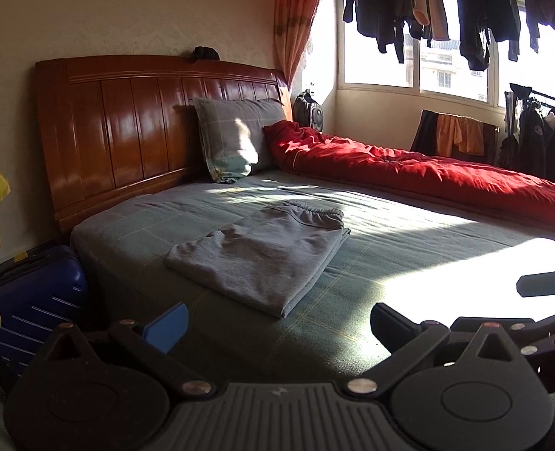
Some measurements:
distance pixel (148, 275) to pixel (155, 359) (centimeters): 48.2
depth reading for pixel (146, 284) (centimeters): 48.4
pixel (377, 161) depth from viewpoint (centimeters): 107.6
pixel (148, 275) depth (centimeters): 49.6
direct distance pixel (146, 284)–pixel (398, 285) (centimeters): 45.8
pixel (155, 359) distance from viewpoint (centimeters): 6.7
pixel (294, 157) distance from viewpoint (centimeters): 122.6
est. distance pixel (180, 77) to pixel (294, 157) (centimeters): 61.3
